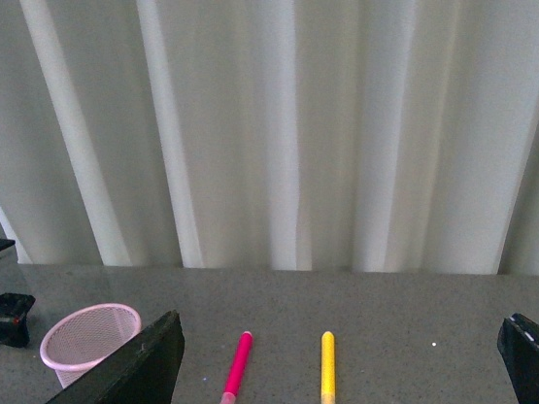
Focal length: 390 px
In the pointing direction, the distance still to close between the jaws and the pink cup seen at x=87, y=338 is 21.7cm.
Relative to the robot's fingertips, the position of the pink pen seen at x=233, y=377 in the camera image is lower.
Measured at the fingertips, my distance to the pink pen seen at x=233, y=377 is 37.7cm.
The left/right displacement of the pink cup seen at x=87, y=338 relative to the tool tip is 23.3cm left.
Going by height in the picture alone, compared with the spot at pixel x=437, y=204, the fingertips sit lower.
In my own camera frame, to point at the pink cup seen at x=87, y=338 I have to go down.
